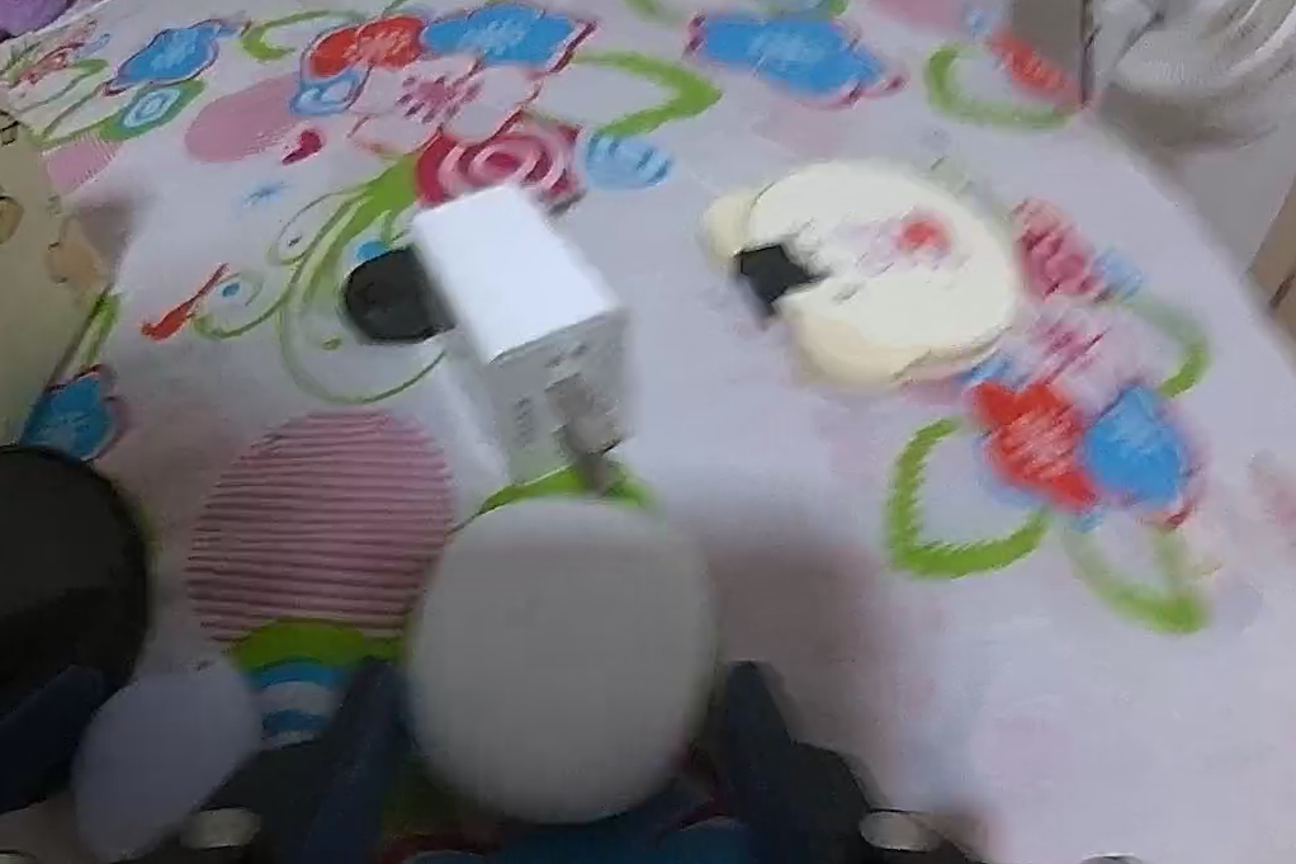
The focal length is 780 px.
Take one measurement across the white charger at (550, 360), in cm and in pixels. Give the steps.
Real span ≈ 5.9 cm
Edges: (484, 189), (591, 466)
Span in the image = √((591 − 484)² + (466 − 189)²) = 297 px
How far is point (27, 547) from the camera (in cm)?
12.7
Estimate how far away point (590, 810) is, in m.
0.11
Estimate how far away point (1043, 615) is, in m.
0.13
